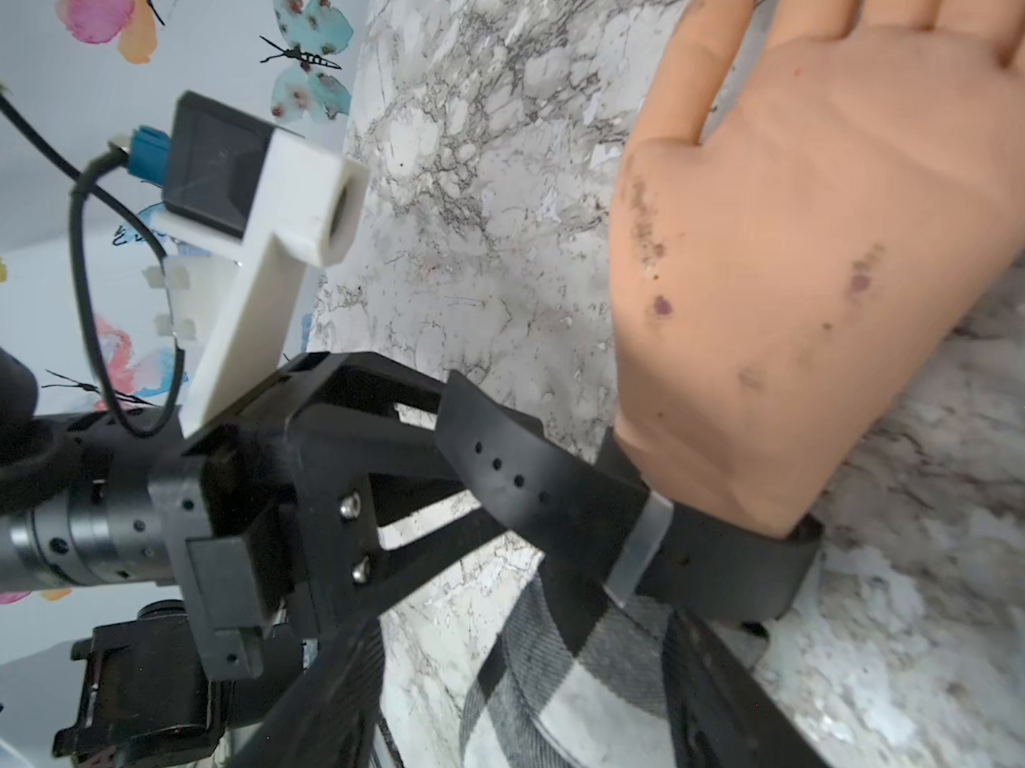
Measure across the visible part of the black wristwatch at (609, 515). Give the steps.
Real size ≈ 9.2 cm
Endpoints: (437, 444), (794, 593)
Size in pixels = √((794 - 437)² + (593 - 444)²) = 387 px
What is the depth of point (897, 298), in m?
0.09
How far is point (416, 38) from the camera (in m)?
0.40
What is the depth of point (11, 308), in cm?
49.2
